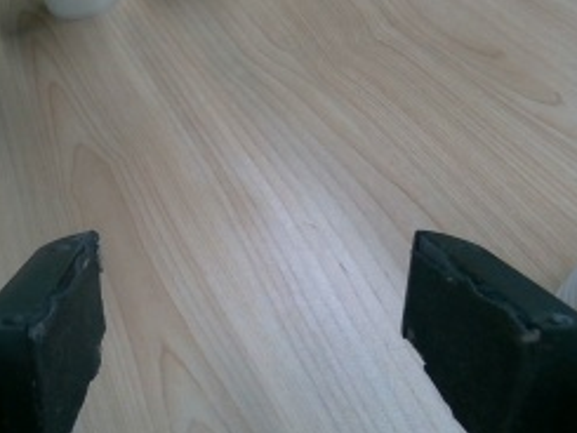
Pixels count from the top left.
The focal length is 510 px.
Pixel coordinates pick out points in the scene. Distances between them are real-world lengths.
[INFO] line length the spot at (246,297) to the spot at (196,22): 19.6 centimeters
[INFO] the spot at (493,175) camera depth: 24.7 centimeters
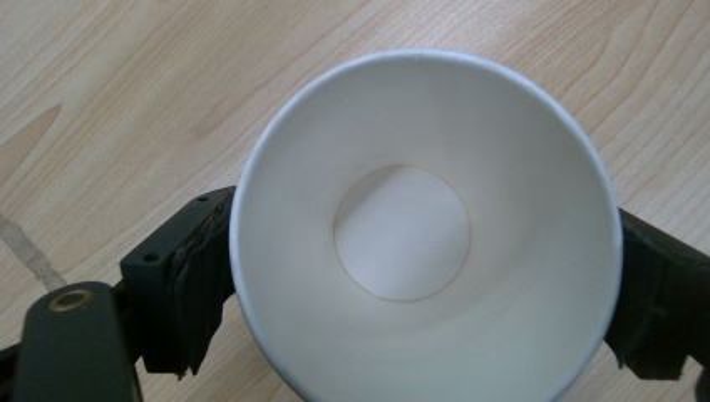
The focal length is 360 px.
[INFO] line length the spot at (12,223) to the empty cup @ (427,243): 17.5 centimeters
[INFO] the empty cup @ (427,243) camera depth: 14.1 centimeters
